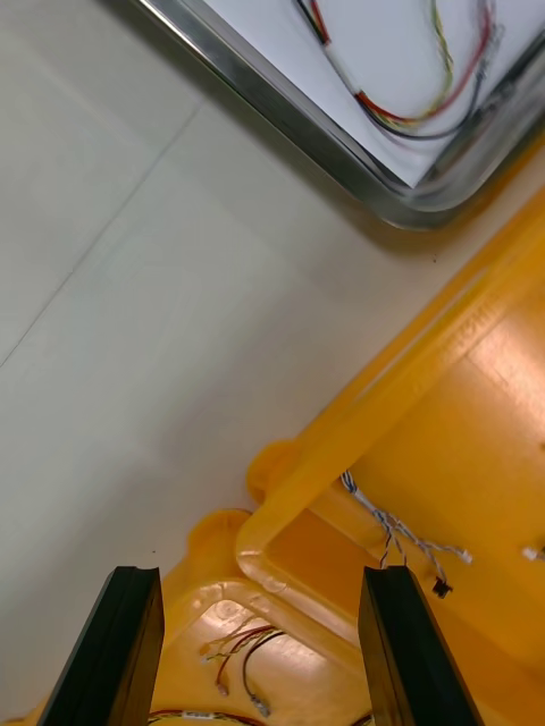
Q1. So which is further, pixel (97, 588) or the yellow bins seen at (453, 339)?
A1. Pixel (97, 588)

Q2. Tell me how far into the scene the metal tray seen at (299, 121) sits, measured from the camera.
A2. Roughly 21 cm

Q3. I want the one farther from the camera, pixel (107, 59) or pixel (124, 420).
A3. Pixel (124, 420)

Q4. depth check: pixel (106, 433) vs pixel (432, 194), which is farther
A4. Pixel (106, 433)

